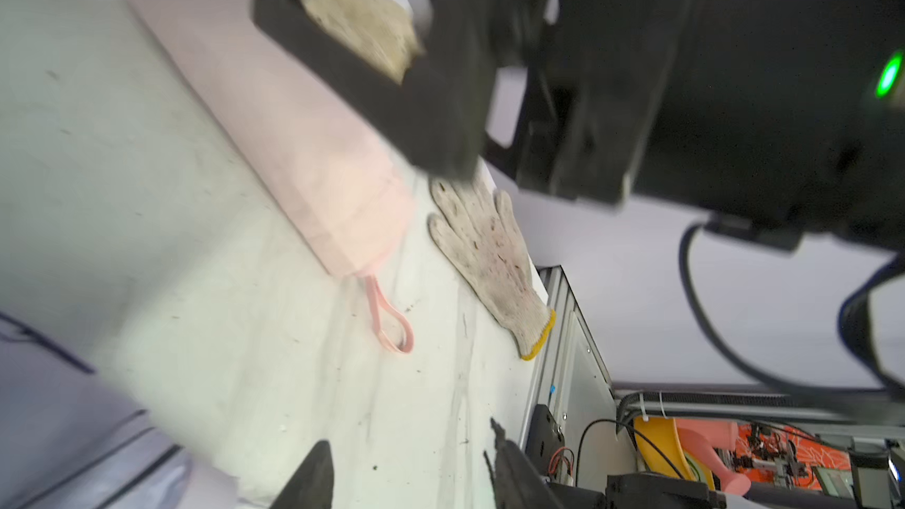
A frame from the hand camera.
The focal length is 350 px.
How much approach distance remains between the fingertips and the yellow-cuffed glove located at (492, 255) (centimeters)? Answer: 26.4 centimetres
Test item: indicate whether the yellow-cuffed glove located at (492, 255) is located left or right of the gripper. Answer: Right
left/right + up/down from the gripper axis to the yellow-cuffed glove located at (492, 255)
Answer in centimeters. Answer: 7.3 centimetres right, then 7.2 centimetres down
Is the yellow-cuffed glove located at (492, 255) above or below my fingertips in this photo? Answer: Above
